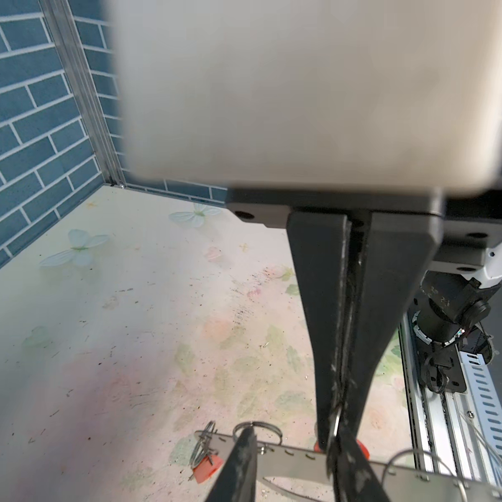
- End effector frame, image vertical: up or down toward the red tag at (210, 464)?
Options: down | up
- down
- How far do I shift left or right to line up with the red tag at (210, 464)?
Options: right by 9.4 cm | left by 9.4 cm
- left by 9.4 cm
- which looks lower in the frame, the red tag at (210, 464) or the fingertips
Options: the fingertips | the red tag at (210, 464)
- the red tag at (210, 464)
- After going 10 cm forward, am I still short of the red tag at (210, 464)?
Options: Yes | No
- Yes
